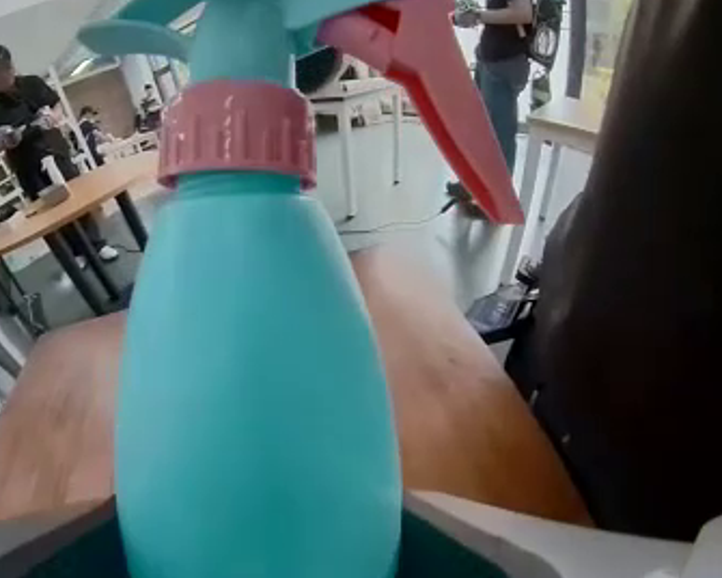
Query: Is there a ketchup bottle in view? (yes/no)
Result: No
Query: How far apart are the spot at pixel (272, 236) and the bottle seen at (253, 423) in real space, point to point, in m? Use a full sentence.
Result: The straight-line distance between the spot at pixel (272, 236) and the bottle seen at (253, 423) is 0.033 meters.
